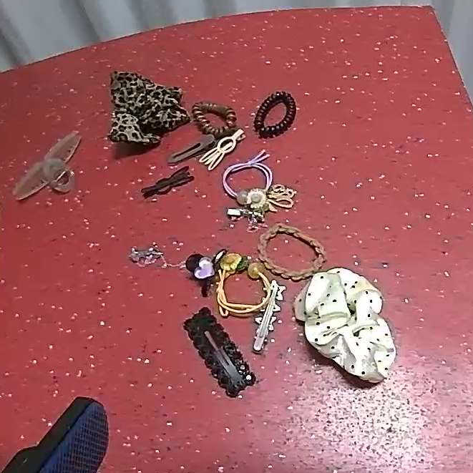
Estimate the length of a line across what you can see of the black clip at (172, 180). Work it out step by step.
Real size ~ 5.4 cm
Edges: (143, 195), (190, 172)
Size in pixels = sqrt((190 - 143)**2 + (195 - 172)**2) = 52 px
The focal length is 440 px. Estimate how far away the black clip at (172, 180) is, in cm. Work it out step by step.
Depth = focal length * real size / size in pixels = 440 * 5.4 / 52 = 45.7 cm
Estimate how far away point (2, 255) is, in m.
0.42
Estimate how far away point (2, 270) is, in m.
0.42
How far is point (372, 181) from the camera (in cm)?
41.7
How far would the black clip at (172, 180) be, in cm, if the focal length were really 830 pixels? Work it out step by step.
Depth = focal length * real size / size in pixels = 830 * 5.4 / 52 = 86.2 cm
